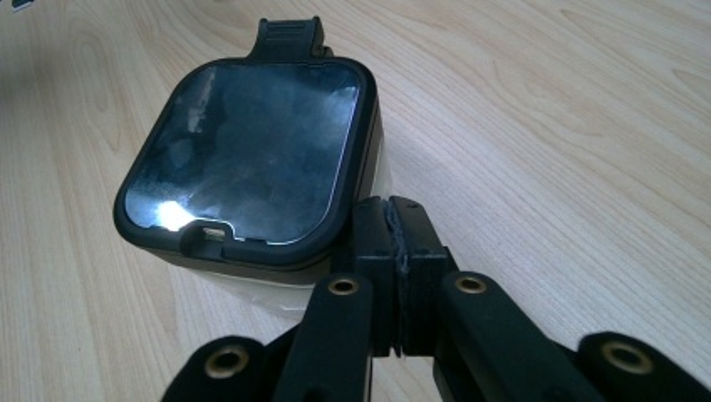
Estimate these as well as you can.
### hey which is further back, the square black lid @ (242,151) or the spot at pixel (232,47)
The spot at pixel (232,47).

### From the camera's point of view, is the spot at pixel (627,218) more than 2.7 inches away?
Yep.

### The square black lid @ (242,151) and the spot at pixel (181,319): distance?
Approx. 11.4 centimetres.

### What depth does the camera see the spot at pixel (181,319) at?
Approx. 18.1 centimetres.

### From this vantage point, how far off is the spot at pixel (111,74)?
Approx. 29.3 centimetres.

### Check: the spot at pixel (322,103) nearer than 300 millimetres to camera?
Yep.

